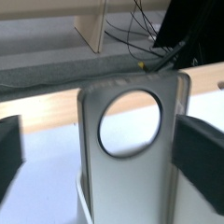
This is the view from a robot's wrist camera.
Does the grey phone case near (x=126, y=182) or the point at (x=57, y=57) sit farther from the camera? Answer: The point at (x=57, y=57).
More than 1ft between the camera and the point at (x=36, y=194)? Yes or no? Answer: No.
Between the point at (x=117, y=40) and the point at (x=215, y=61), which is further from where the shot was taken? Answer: The point at (x=117, y=40).
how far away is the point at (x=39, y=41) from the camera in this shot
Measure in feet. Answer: Approximately 6ft.
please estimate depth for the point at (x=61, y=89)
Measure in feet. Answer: Approximately 5ft.
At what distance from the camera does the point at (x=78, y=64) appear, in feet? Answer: Approximately 5ft.
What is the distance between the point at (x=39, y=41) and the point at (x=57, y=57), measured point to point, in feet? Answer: Approximately 1ft.
